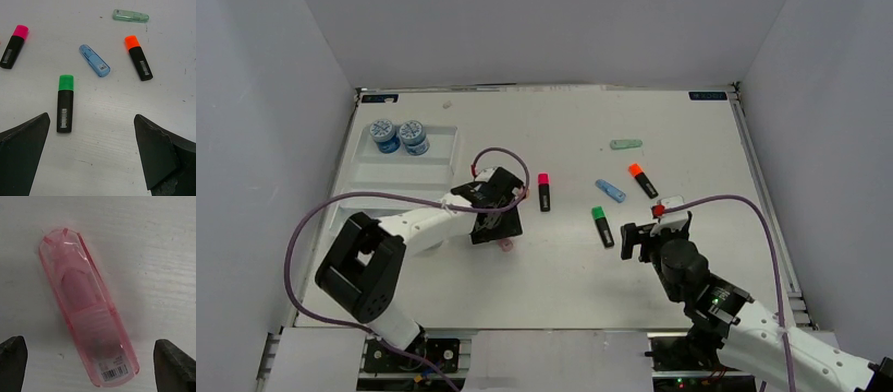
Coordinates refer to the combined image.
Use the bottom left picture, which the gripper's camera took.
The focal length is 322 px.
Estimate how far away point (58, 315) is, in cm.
16.3
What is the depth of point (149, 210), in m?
0.14
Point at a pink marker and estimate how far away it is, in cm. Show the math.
Pixel: (86, 308)
Edge pixels: (64, 317), (110, 297)
Size in the image = √((110 - 64)² + (317 - 297)²) = 50 px
Real size ≈ 2.4 cm
Distance from the camera = focal length · real size / size in the image = 322 · 2.4 / 50 = 15.5 cm
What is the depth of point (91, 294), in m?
0.15
